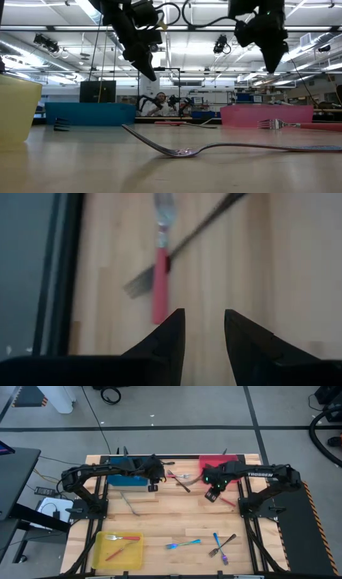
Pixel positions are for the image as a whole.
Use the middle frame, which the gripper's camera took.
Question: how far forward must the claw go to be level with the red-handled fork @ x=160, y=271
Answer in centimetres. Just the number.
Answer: 15.2

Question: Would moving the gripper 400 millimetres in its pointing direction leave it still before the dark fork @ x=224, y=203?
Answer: No

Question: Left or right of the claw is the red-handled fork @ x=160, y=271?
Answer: left

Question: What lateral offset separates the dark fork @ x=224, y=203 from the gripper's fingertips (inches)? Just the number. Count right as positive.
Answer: +1.3

